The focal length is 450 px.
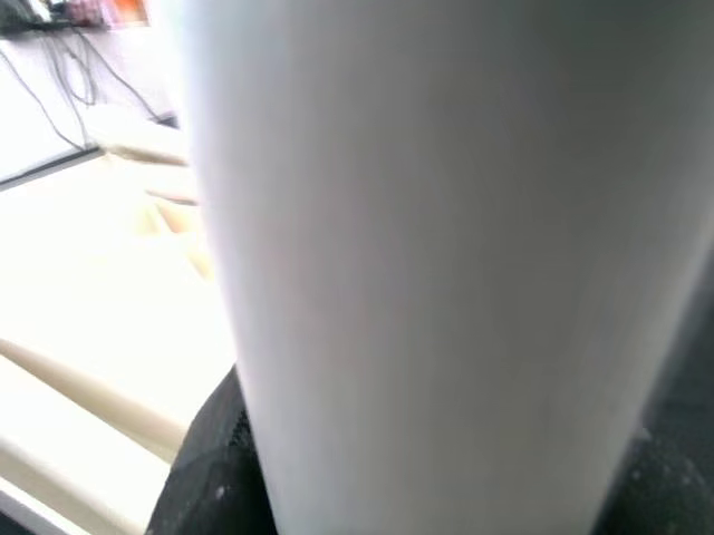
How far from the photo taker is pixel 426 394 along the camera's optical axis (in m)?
0.052

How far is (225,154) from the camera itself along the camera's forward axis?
1.92 inches

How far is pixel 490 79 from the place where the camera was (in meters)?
0.038

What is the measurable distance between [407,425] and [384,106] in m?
0.036

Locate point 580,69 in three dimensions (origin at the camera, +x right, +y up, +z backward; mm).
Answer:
(19, 17, -38)

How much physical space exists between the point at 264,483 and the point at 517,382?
0.123 feet

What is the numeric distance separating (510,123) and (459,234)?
0.43 inches

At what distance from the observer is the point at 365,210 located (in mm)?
44

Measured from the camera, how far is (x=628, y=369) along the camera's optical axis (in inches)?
2.24

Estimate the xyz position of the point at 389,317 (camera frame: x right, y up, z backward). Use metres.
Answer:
(0.003, -0.006, -0.048)

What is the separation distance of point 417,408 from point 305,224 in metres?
0.025

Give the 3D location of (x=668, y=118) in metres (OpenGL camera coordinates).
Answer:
(0.028, 0.013, -0.042)

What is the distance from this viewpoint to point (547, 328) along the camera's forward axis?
4.9cm

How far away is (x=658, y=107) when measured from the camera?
0.041 meters

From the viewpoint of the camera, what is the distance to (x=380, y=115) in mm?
40

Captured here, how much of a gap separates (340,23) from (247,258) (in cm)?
2.7

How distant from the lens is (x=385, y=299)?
0.048 meters
